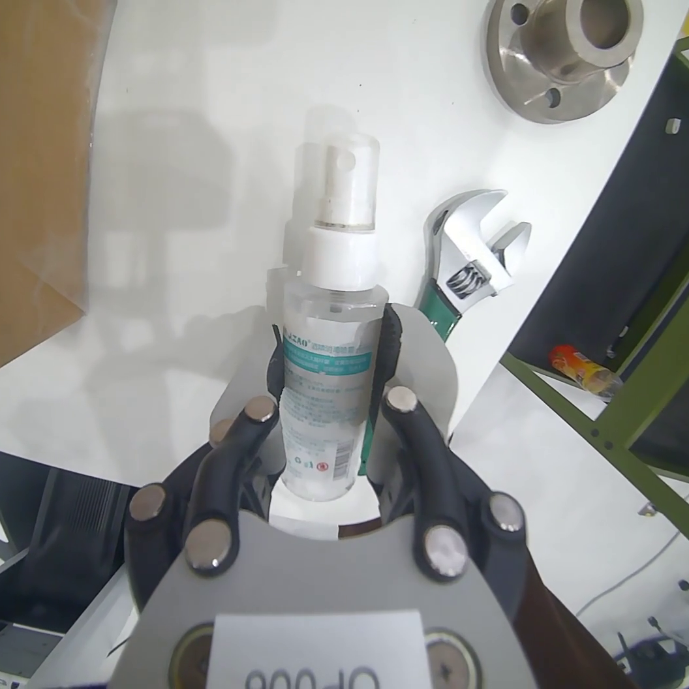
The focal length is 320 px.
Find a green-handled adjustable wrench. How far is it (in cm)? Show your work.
Pixel: (472, 269)
Endpoints: (430, 214), (497, 292)
Span in the image = sqrt((497 - 430)**2 + (292 - 214)**2) = 103 px
True span ~ 4.3 cm
Distance = focal length * true span / span in the image = 320 * 4.3 / 103 = 13.4 cm
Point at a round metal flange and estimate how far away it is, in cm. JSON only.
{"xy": [558, 58], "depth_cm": 9.2}
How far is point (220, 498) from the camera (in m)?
0.066
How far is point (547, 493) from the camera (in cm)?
114.3
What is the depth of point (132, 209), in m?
0.123
